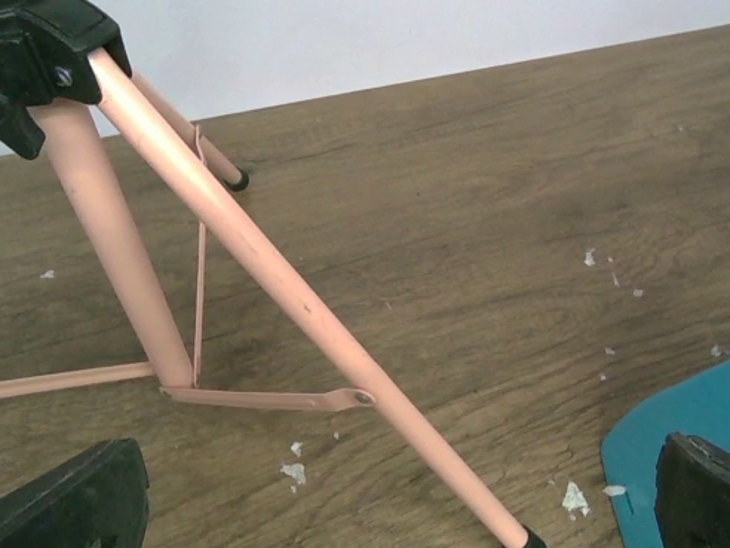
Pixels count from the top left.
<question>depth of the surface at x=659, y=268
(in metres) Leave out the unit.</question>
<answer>0.448</answer>
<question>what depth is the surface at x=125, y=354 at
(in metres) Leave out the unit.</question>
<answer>0.402</answer>
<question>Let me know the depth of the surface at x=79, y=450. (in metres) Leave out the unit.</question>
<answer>0.358</answer>
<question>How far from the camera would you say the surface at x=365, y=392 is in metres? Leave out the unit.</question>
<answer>0.236</answer>
